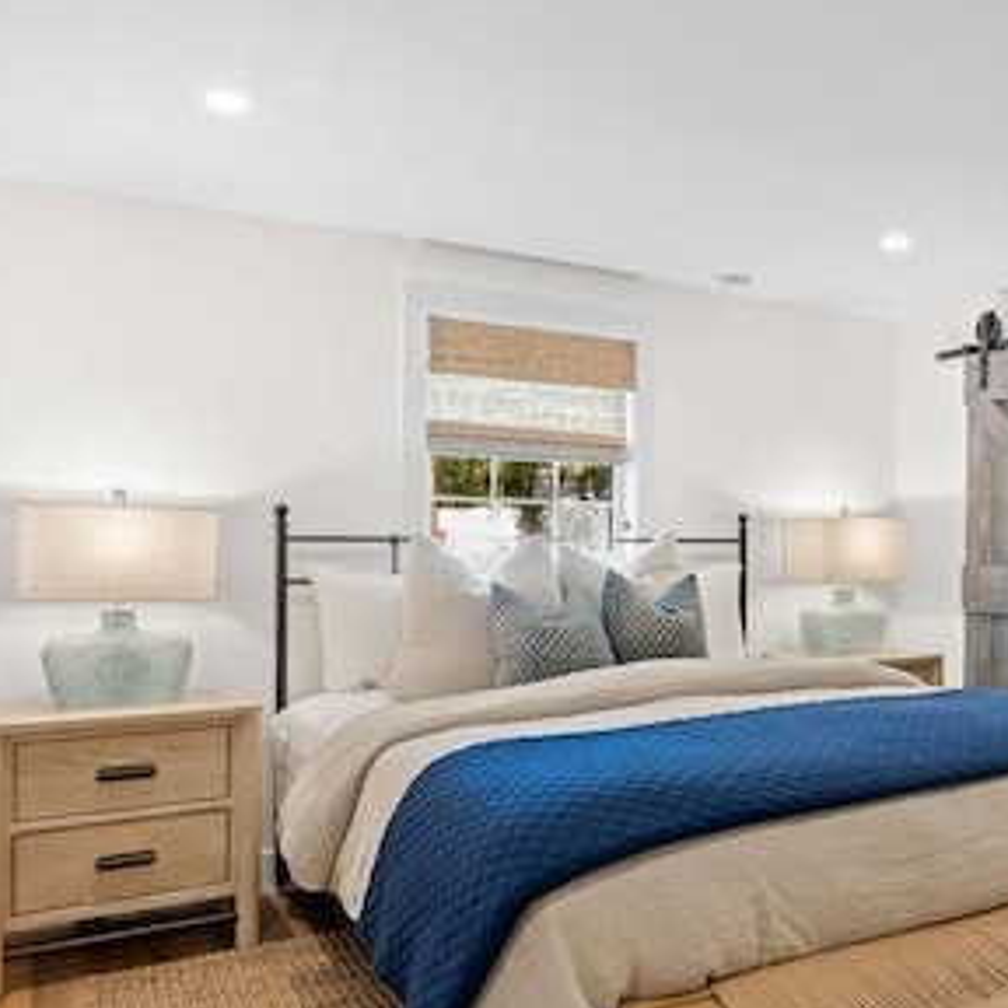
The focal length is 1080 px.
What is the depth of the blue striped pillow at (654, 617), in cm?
341.2
